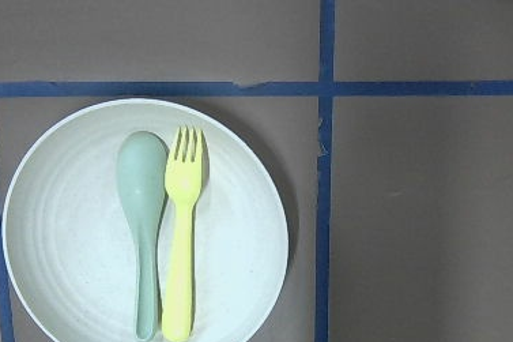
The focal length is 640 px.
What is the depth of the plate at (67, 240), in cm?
44.4
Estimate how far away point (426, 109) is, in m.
0.442
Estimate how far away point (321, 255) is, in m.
0.469
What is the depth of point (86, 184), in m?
0.455
